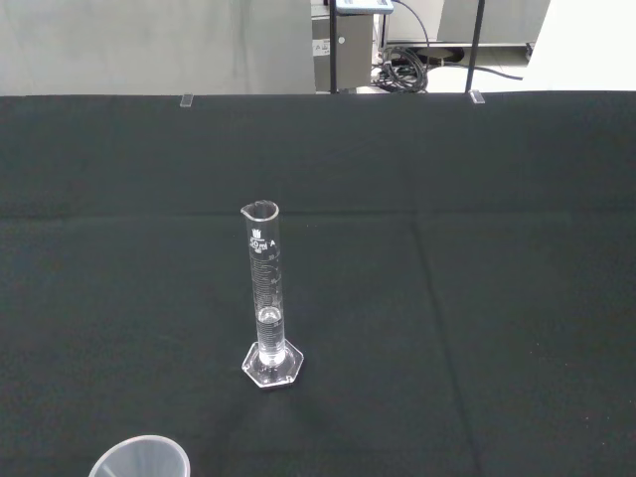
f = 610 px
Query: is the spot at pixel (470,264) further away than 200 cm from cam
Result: no
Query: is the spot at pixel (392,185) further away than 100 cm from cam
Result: no
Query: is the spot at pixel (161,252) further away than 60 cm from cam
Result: yes
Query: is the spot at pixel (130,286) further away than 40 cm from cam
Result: yes
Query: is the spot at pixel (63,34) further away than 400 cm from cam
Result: no
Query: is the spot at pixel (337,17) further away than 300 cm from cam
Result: no
